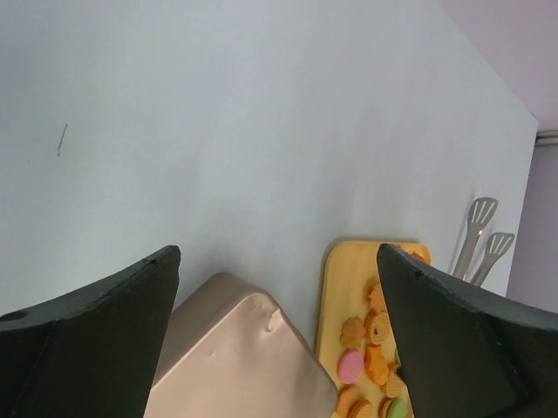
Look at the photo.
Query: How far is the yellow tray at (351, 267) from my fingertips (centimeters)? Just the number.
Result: 30.8
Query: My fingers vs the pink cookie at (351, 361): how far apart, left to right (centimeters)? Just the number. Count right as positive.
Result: 9.4
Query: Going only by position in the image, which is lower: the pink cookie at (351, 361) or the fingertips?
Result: the pink cookie at (351, 361)
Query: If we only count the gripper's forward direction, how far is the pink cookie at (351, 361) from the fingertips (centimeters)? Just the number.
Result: 4.9
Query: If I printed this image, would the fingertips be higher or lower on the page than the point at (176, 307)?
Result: higher
